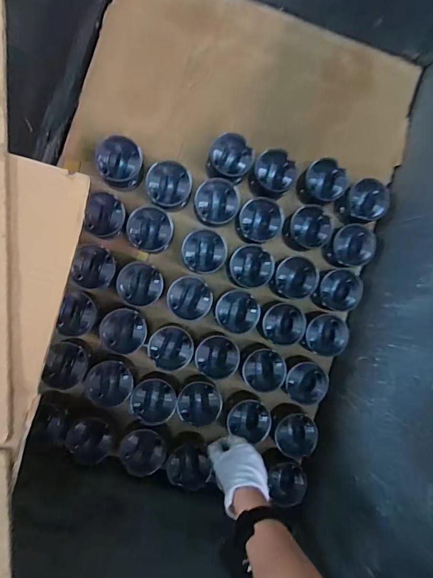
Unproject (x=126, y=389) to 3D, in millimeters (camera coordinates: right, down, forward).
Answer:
(-173, 193, 718)

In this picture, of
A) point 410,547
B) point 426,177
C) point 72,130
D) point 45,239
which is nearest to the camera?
point 45,239

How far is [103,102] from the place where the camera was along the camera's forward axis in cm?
79.0

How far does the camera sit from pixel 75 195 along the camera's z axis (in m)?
0.332

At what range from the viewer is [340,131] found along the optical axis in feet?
2.774

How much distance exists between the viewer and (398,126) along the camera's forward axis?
852 mm

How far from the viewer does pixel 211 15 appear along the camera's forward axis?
0.812 meters

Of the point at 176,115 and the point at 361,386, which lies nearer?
the point at 361,386

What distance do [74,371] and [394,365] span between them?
1.912ft

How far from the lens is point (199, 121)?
84.0cm

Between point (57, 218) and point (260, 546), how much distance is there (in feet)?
1.345

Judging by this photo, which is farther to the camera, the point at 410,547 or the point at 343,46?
the point at 343,46

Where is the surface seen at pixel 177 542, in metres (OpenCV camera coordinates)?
(-0.066, 0.427, 0.629)

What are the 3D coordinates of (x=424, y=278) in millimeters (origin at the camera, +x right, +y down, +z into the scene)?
(357, -18, 639)

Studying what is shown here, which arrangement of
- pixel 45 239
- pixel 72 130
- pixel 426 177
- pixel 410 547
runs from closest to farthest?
pixel 45 239 → pixel 410 547 → pixel 426 177 → pixel 72 130

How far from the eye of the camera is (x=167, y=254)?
31.58 inches

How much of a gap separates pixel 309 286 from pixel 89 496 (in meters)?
0.589

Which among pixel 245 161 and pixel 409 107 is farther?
pixel 409 107

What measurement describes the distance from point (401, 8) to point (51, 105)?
730 mm

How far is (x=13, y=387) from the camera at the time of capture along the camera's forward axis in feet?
1.077

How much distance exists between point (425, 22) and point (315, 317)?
2.040 feet

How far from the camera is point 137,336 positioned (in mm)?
734

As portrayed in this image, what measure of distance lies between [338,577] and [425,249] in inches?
22.15
